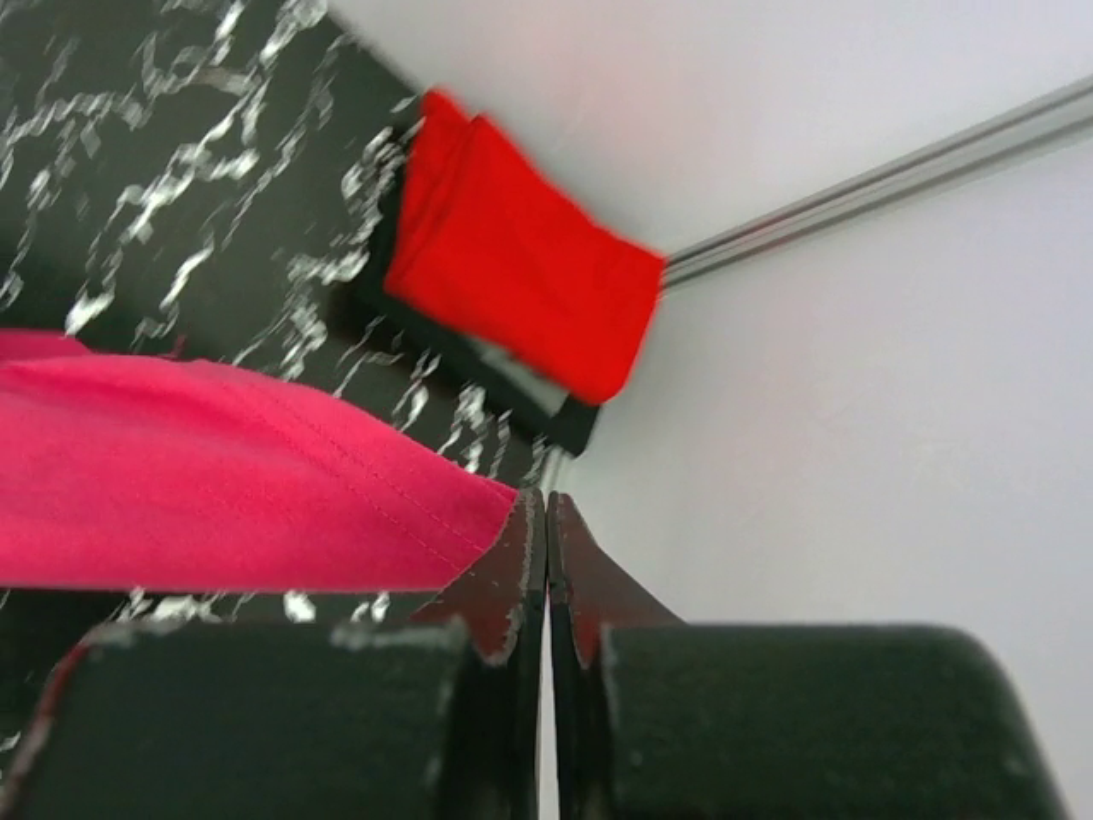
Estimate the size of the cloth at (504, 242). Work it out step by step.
Real size ≈ 23.8 cm
Opposite edges: (406, 189), (648, 320)
Size in pixels = sqrt((648 - 406)^2 + (320 - 189)^2) = 275 px
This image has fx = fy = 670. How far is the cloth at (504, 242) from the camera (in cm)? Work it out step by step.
Depth = focal length * real size / size in pixels = 670 * 23.8 / 275 = 58.0 cm
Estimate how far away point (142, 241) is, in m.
0.45
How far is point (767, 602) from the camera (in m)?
0.48
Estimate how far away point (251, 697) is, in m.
0.03
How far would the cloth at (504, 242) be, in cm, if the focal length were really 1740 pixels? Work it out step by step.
Depth = focal length * real size / size in pixels = 1740 * 23.8 / 275 = 150.6 cm
